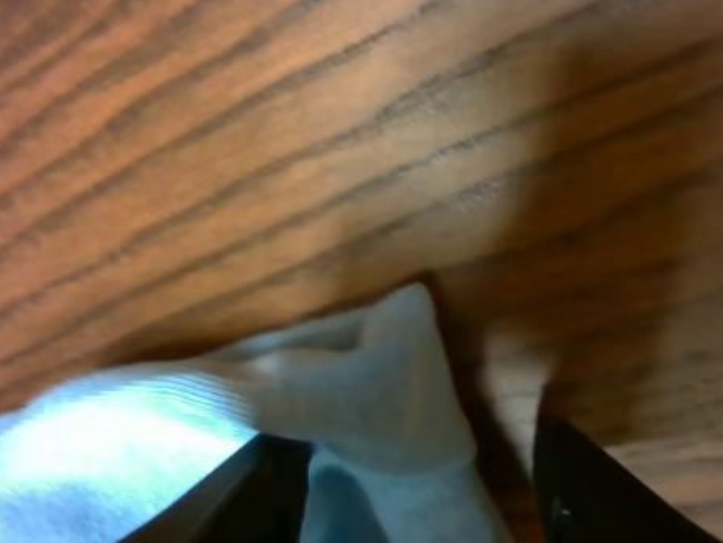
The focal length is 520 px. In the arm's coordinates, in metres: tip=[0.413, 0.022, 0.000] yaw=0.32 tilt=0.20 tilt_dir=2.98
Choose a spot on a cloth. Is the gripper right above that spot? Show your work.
Cloth: pixel (70, 469)
Spot straight below the gripper: (418, 444)
Error right in the image ≈ -0.073 m
Error up in the image ≈ -0.014 m
Image right, in the arm's axes = (cos(yaw), sin(yaw)) = (cos(0.32), sin(0.32)) = (0.949, 0.315)
Image up, in the arm's axes = (-sin(yaw), cos(yaw)) = (-0.315, 0.949)
Move = error right × image right + error up × image up = -0.073 × (0.949, 0.315) + (-0.014) × (-0.315, 0.949) = (-0.065, -0.036) m
New position = tip + move = (0.413, 0.022) + (-0.065, -0.036) = (0.348, -0.014) m
Length of the move = √((-0.065)² + (-0.036)²) = 0.074 m
Lined up (within 0.02 m)? 0.074 ≥ 0.02, so no
